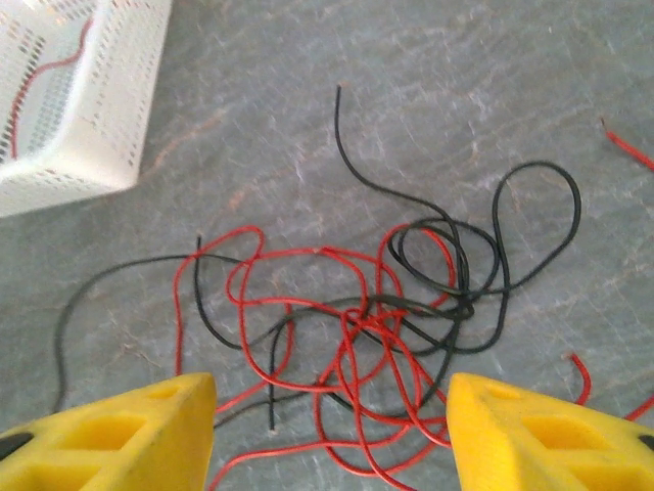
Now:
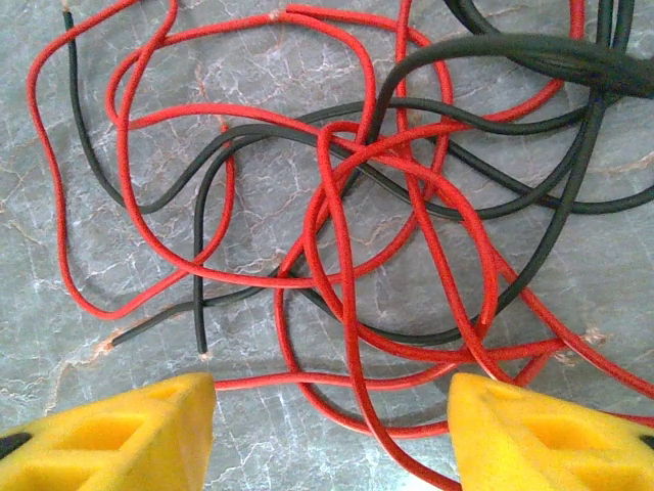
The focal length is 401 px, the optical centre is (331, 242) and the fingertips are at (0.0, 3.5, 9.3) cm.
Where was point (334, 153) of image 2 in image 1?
[348, 323]
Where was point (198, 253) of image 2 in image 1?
[271, 371]
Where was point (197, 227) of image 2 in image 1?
[270, 357]
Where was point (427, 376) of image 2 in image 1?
[395, 437]
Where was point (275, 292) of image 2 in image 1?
[314, 394]
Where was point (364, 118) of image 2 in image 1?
[361, 306]
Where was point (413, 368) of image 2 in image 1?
[387, 435]
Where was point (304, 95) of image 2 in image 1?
[330, 290]
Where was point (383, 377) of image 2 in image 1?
[372, 441]
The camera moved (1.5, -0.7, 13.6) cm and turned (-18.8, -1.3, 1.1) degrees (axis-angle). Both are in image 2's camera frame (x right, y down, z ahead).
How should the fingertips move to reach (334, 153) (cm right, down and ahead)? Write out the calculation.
Same point in image 1: (348, 323)
Lens distortion: small
With the camera's turn undone = (348, 323) rotated by (18.8, 1.3, -1.1) degrees = (357, 190)
Shift in y = 190 - 153 = 37 px
Pixels from centre = 190 - 242 = -52 px
Depth = (focal length * move down - pixels from centre * move ahead) / shift = (401 * (-0.7) - (-52) * 13.6) / 37 = (-280.7 - (-707.2)) / 37 = 426.5 / 37 = 11.5 cm
Right of the camera = (x - centre x) * depth / focal length = (334 - 331) * 11.5 / 401 = 0.1 cm
Down from the camera = (y - centre y) * depth / focal length = (153 - 242) * 11.5 / 401 = -2.6 cm
From the fingertips = (right, down, depth) - fingertips = (0.1, -2.6, 11.5) - (0.0, 3.5, 9.3) = (0.1, -6.1, 2.2) cm
Between the fingers? no
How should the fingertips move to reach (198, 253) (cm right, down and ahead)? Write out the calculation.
Same point in image 1: (271, 371)
Lens distortion: small
With the camera's turn undone = (271, 371) rotated by (18.8, 1.3, -1.1) degrees = (284, 236)
Shift in x = 284 - 198 = 86 px
Pixels from centre = 284 - 331 = -47 px
Depth = (focal length * move right - pixels from centre * move ahead) / shift = (401 * 1.5 - (-47) * 13.6) / 86 = (601.5 - (-639.2)) / 86 = 1240.7 / 86 = 14.4 cm
Right of the camera = (x - centre x) * depth / focal length = (198 - 331) * 14.4 / 401 = -4.8 cm
Down from the camera = (y - centre y) * depth / focal length = (253 - 242) * 14.4 / 401 = 0.4 cm
From the fingertips = (right, down, depth) - fingertips = (-4.8, 0.4, 14.4) - (0.0, 3.5, 9.3) = (-4.8, -3.1, 5.1) cm
Between the fingers? no
